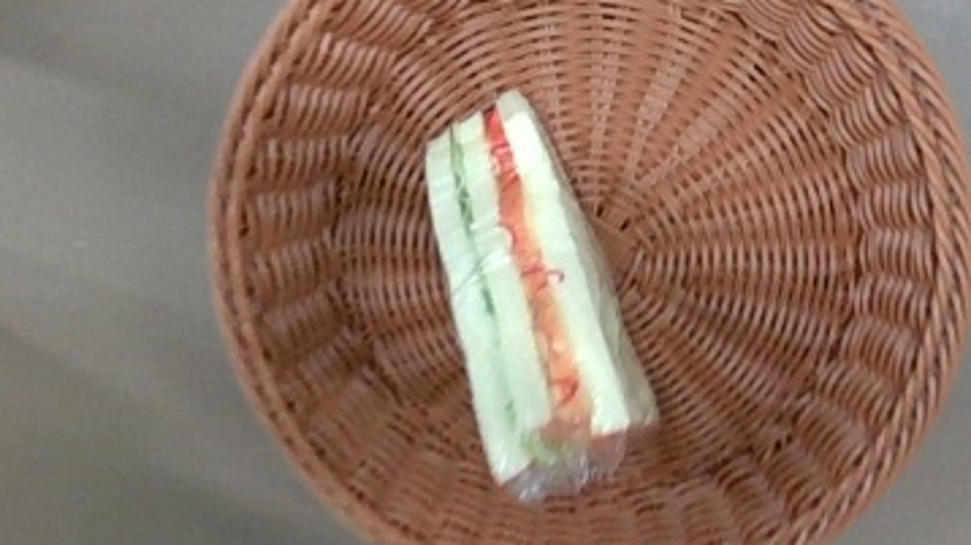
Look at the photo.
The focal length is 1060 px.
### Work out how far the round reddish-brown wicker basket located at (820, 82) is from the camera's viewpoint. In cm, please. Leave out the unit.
41.5

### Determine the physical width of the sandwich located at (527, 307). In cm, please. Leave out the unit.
5.7

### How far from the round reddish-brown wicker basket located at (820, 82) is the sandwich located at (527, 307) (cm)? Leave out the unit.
15.2

